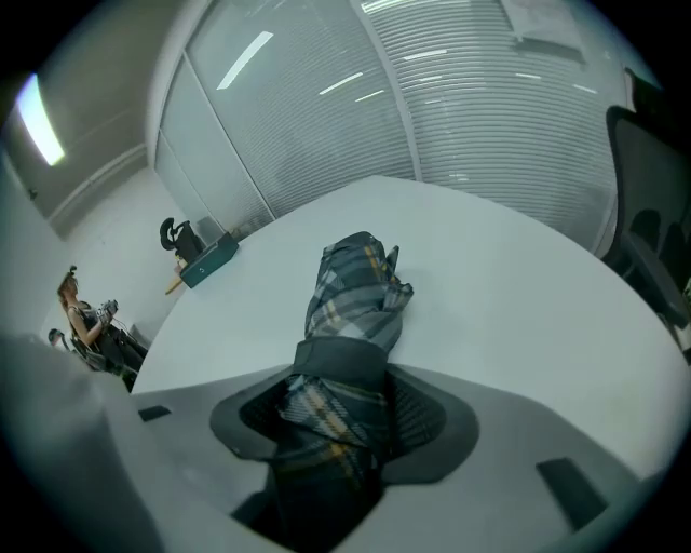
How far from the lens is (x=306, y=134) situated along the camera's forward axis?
64.5cm

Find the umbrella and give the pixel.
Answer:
(351, 285)

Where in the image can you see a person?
[80, 313]

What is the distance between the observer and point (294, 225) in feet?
1.569

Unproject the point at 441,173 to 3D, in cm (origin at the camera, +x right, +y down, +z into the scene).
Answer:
(40.5, -44.3, 56.8)

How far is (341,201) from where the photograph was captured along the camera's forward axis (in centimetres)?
48.1

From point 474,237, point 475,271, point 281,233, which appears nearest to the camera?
point 475,271

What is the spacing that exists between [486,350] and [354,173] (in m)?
0.855

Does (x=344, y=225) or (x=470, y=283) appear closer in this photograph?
(x=470, y=283)

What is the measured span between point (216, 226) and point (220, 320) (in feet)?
6.518

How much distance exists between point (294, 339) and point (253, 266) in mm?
282

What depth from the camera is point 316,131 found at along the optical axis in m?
0.622

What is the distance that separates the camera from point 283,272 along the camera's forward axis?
0.277 metres

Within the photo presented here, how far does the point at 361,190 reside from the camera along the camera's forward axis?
502 millimetres

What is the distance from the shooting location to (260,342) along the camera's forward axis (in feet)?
0.564

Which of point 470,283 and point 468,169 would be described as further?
point 468,169

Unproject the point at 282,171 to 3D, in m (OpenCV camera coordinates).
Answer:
(-0.381, -0.640, 0.846)

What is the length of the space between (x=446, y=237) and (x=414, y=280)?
0.087 m

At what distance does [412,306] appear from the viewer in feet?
0.452
